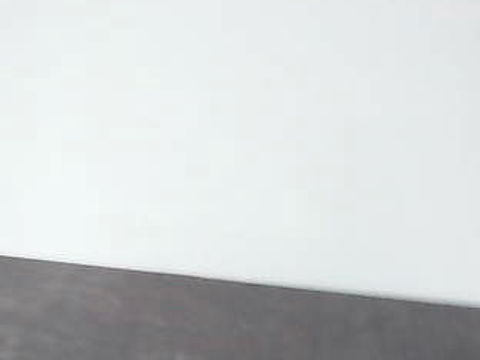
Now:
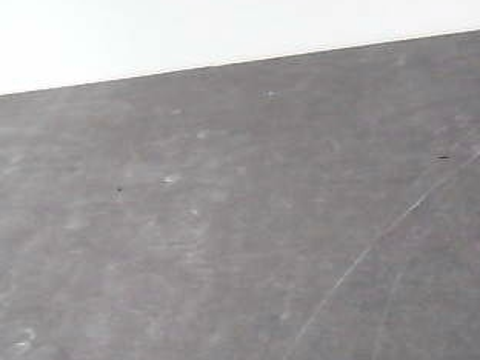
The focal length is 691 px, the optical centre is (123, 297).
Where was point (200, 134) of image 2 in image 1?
[178, 357]
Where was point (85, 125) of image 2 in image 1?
[78, 317]
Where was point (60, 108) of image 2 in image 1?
[59, 289]
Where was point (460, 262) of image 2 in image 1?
out of view
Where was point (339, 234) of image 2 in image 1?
out of view
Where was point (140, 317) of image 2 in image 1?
out of view
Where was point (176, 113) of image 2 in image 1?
[160, 324]
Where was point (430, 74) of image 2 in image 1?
[380, 342]
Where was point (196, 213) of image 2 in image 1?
out of view
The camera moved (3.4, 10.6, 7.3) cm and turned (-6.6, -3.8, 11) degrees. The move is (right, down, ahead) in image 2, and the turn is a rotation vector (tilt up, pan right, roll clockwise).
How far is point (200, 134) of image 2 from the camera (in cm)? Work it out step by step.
Same point in image 1: (178, 357)
Lens distortion: small
With the camera's turn undone = (178, 357) rotated by (6.6, 3.8, -11) degrees = (227, 262)
Parallax in y = 262 - 134 = 128 px
Pixels from centre = 262 - 297 = -35 px
Depth = (focal length * move down - pixels from centre * move ahead) / parallax = (691 * 10.6 - (-35) * 7.3) / 128 = (7324.6 - (-255.5)) / 128 = 7580.1 / 128 = 59.2 cm
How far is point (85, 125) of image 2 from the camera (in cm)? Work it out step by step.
Same point in image 1: (78, 317)
Lens distortion: small
With the camera's turn undone = (78, 317) rotated by (6.6, 3.8, -11) degrees = (121, 242)
Parallax in y = 242 - 125 = 117 px
Pixels from centre = 242 - 297 = -55 px
Depth = (focal length * move down - pixels from centre * move ahead) / parallax = (691 * 10.6 - (-55) * 7.3) / 117 = (7324.6 - (-401.5)) / 117 = 7726.1 / 117 = 66.0 cm
